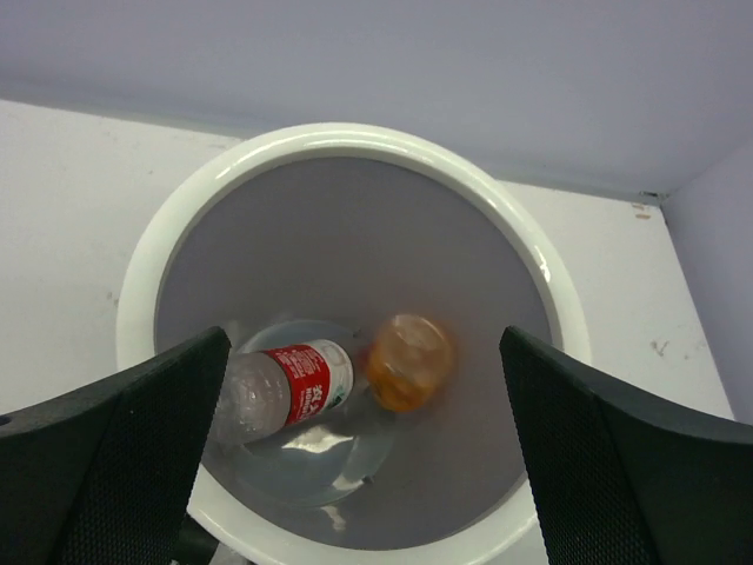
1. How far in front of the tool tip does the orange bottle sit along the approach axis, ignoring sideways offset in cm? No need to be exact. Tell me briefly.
Close to 13 centimetres.
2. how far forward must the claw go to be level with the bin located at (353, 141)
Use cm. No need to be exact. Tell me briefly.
18 centimetres more.
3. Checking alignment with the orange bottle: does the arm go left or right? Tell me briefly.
Looks like right.
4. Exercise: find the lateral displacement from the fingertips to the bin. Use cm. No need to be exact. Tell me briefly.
That's 1 centimetre left.
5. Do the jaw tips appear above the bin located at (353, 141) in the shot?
No.
